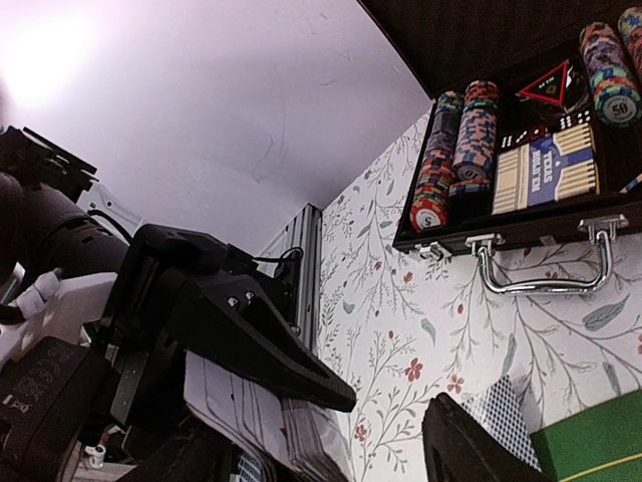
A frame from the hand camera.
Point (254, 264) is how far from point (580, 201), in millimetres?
408 mm

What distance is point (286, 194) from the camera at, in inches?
26 in

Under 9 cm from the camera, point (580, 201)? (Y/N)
N

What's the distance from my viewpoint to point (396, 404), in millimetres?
260 mm

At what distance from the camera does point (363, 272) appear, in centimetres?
40 cm

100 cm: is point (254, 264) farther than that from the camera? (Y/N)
N

